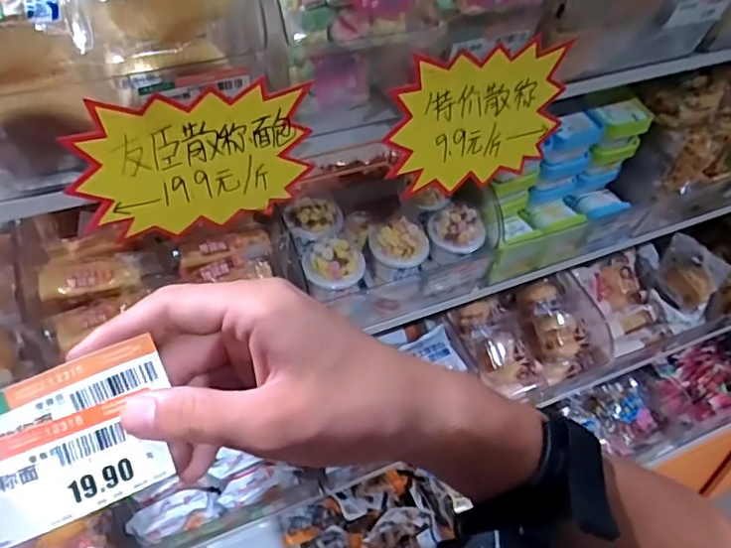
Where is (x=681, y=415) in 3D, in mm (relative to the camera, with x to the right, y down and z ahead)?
(671, 300, 1248)

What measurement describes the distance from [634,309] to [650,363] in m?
0.241

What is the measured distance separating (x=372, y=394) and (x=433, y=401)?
26 millimetres

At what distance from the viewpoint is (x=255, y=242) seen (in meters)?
0.622

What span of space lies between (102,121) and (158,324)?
0.247 metres

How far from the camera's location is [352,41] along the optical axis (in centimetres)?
46.1

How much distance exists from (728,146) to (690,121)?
113 millimetres

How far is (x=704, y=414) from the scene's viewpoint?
1.275 m

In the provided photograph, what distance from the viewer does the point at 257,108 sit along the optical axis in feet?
1.509

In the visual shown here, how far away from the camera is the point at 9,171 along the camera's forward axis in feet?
1.462

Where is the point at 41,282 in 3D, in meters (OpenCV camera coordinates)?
(-0.312, 0.008, 0.565)

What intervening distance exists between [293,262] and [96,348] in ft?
1.263

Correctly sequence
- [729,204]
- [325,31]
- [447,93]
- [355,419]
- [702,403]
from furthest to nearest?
[702,403] > [729,204] > [447,93] > [325,31] > [355,419]

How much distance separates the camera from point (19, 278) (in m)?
0.554

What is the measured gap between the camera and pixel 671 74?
2.428 feet

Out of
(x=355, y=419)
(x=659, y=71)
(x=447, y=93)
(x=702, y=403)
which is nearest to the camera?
(x=355, y=419)

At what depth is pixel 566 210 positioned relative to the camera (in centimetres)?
79.9

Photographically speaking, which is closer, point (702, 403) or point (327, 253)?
point (327, 253)

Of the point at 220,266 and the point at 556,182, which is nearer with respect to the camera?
the point at 220,266

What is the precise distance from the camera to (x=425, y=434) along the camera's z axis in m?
0.228

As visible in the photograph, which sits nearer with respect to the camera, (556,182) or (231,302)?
(231,302)

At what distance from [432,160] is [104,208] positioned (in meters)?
0.290

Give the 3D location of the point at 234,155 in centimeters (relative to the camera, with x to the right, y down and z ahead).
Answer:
(-10.7, -9.7, 48.1)
